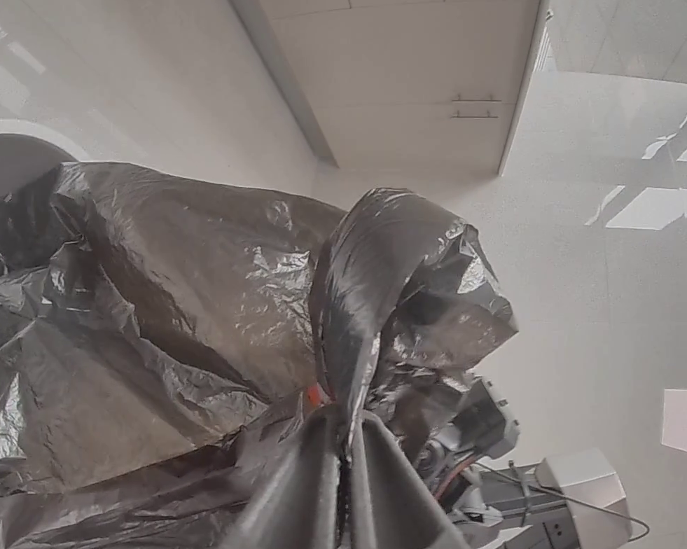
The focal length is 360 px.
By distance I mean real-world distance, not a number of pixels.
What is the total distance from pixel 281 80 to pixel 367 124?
0.33 meters

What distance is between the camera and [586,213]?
4.063 feet

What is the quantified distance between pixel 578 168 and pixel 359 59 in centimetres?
101.9

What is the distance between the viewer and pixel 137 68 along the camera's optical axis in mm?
553

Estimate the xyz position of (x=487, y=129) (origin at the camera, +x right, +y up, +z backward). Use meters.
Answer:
(0.488, 0.477, -1.109)

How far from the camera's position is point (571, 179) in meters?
1.29

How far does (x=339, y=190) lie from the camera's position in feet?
4.93

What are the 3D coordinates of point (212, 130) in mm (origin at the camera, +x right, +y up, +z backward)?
(-325, 349, -815)

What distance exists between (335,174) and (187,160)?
86.8 centimetres

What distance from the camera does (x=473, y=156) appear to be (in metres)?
1.28

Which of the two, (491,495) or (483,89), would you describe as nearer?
(491,495)

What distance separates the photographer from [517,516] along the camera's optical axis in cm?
27.6

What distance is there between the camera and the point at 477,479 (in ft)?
0.96

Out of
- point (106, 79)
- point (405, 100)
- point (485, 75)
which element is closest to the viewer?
point (106, 79)

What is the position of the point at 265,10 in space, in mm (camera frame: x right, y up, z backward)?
(-197, 656, -750)

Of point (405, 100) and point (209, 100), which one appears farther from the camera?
point (405, 100)

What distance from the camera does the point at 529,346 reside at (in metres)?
1.19

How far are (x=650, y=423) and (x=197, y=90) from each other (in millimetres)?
1733

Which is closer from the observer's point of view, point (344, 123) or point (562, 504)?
point (562, 504)

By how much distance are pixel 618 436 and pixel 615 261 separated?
2.066ft

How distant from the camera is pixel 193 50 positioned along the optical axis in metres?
0.69

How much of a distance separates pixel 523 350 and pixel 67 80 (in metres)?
1.42

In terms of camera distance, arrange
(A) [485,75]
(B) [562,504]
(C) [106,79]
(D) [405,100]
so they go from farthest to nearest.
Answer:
(D) [405,100]
(A) [485,75]
(C) [106,79]
(B) [562,504]
